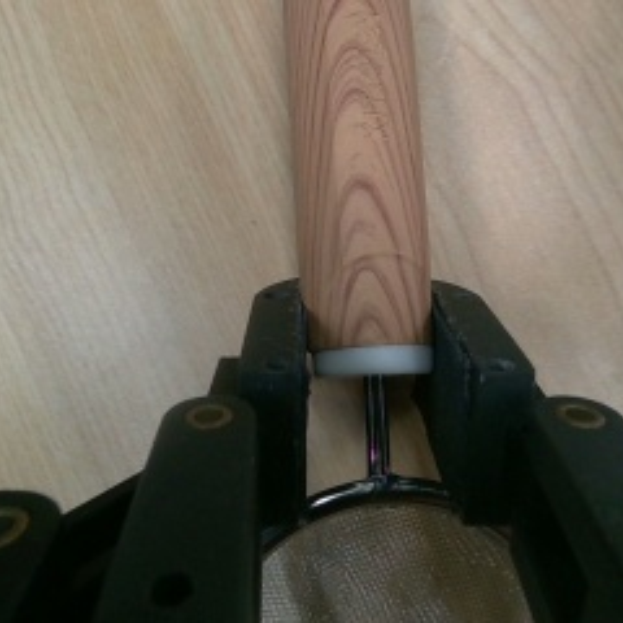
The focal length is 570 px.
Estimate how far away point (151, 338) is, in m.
0.117
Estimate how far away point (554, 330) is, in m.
0.108
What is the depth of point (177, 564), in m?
0.050
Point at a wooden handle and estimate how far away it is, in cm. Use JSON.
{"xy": [364, 271], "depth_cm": 8.3}
